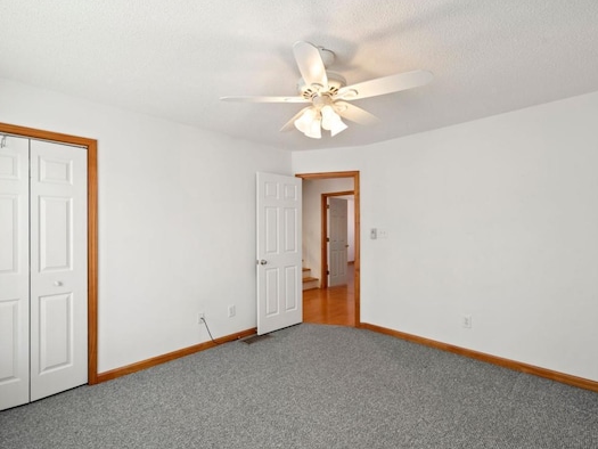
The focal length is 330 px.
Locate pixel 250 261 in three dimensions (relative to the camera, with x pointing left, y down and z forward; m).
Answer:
(0.61, 0.45, 3.98)

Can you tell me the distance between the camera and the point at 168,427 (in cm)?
211

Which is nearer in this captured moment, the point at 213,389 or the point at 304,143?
the point at 213,389

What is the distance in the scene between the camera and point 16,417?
217cm

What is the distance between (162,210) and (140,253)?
1.51 feet

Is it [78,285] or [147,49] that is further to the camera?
[78,285]

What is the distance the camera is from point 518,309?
10.2 ft

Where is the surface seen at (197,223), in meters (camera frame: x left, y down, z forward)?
(1.09, -0.01, 3.43)

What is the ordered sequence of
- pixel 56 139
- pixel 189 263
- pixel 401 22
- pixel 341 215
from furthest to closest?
1. pixel 341 215
2. pixel 189 263
3. pixel 56 139
4. pixel 401 22

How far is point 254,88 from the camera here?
7.92ft

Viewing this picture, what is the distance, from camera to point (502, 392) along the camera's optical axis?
264 centimetres

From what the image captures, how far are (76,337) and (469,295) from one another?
12.0 ft

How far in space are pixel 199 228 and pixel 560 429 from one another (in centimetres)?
327

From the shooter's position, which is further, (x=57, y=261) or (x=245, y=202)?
(x=245, y=202)

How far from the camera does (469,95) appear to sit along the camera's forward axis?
2683mm

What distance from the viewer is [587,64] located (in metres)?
2.21

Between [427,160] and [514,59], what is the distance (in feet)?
5.34

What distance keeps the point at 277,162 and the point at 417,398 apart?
9.91ft

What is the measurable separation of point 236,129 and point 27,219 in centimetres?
201

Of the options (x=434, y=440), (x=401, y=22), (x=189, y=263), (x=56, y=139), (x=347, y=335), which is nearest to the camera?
(x=401, y=22)

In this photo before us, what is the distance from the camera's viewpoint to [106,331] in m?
2.75

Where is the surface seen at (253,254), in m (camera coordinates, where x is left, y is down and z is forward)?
(0.58, 0.37, 4.02)

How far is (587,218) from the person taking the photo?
2.74 meters
